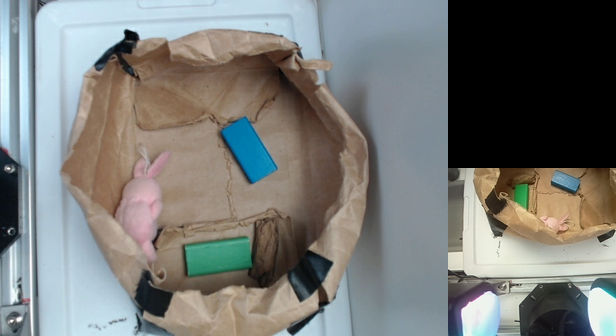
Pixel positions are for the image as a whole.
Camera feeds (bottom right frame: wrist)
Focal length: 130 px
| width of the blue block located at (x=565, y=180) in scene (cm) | 3 |
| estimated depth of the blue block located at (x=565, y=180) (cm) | 28 |
